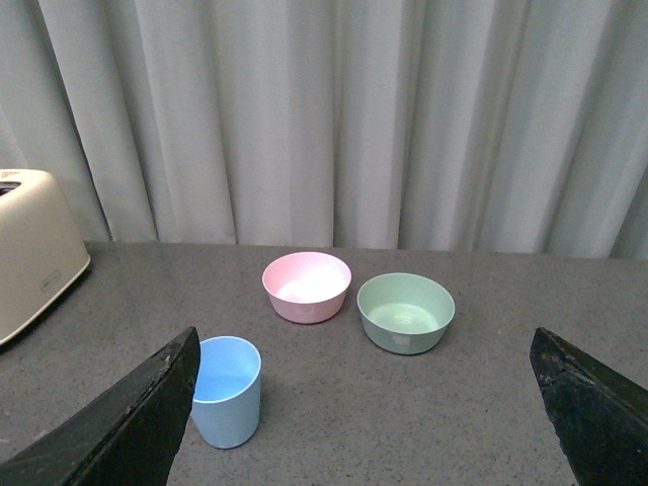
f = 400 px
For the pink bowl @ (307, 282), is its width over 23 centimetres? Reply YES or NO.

NO

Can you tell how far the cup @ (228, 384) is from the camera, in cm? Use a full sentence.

From the lens, the cup @ (228, 384) is about 41.6 centimetres away.

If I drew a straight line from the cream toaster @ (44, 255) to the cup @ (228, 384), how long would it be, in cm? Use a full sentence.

A string stretched from the cream toaster @ (44, 255) to the cup @ (228, 384) would measure 33.2 centimetres.

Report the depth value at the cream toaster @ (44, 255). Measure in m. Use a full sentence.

The distance between the lens and the cream toaster @ (44, 255) is 0.540 metres.

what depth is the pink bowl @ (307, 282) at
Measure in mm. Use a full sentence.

The distance from the camera to the pink bowl @ (307, 282) is 602 millimetres.

